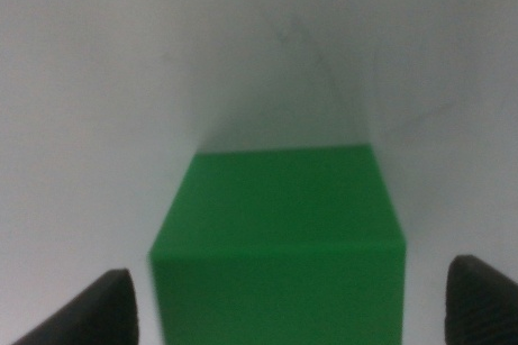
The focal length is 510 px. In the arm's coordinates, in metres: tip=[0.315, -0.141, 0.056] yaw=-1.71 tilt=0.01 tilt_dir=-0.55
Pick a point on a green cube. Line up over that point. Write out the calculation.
Green cube: at (276, 256)
Spot straight below the gripper: (300, 297)
Gap right in the picture: about -0.005 m
Gap up in the picture: about 0.020 m
Picture right, in the arm's axes = (cos(yaw), sin(yaw)) = (cos(-1.71), sin(-1.71)) = (-0.139, -0.990)
Picture up, in the arm's axes = (-sin(yaw), cos(yaw)) = (0.990, -0.139)
Move = gap right * picture right + gap up * picture up = -0.005 * (-0.139, -0.990) + 0.020 * (0.990, -0.139) = (0.020, 0.002) m
New position = tip + move = (0.315, -0.141) + (0.020, 0.002) = (0.335, -0.139) m
Distance to move = sqrt(0.020^2 + 0.002^2) = 0.02010 m
Lined up already (within 0.02 m)? 0.02010 >= 0.02, so no
